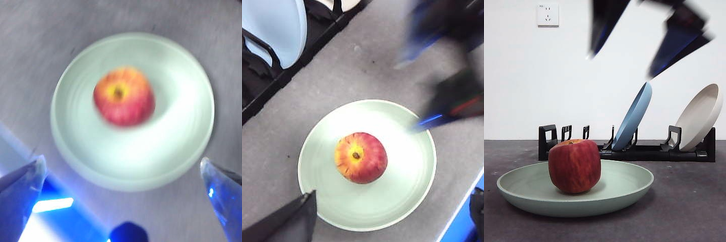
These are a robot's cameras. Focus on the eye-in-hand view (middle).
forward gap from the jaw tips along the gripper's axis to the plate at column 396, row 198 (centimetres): 26
